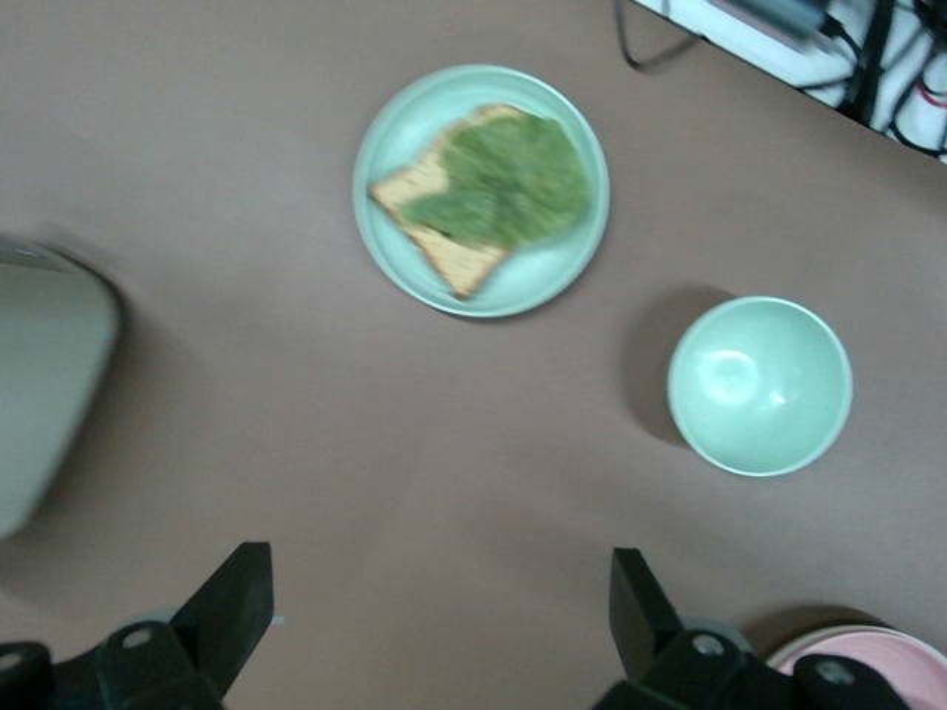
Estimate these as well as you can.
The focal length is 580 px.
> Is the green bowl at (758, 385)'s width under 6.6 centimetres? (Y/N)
N
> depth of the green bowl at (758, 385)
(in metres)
roughly 0.466 metres
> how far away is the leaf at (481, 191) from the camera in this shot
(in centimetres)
roughly 44.1 centimetres
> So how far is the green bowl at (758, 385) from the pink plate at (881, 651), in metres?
roughly 0.239 metres
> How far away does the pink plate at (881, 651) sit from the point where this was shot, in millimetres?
roughly 463 millimetres
